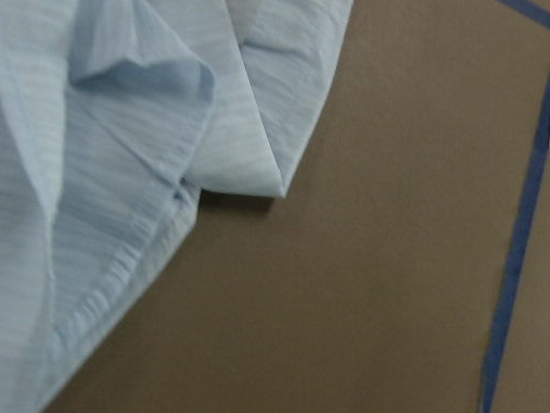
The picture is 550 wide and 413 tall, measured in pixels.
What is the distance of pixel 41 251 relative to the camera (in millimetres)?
189

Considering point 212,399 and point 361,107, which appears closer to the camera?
point 212,399

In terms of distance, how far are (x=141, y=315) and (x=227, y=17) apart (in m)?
0.13

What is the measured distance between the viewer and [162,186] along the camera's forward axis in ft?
0.66

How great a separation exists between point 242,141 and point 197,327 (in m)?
0.08

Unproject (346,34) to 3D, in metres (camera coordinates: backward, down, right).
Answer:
(-0.243, -0.083, 0.034)

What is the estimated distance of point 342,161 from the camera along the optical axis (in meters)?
0.23

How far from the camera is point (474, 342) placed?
231 millimetres

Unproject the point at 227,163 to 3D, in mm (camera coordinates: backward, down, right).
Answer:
(-208, -18, -20)

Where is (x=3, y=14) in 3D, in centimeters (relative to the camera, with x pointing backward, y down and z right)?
(-20.0, -7.4, -10.5)

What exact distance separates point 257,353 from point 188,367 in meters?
0.03

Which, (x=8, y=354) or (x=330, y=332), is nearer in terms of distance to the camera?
(x=8, y=354)

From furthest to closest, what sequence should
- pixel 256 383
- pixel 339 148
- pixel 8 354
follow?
pixel 339 148 > pixel 256 383 > pixel 8 354

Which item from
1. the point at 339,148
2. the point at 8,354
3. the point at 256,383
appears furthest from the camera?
the point at 339,148

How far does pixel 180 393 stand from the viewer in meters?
0.20

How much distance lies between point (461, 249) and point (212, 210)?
121 millimetres

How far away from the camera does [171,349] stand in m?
0.20

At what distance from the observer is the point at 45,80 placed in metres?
0.20

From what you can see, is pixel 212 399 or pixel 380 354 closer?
pixel 212 399

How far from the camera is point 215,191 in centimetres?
20.9

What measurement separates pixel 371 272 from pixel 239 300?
0.202ft

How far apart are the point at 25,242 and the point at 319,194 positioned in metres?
0.12

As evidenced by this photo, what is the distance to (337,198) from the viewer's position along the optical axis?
0.742 ft
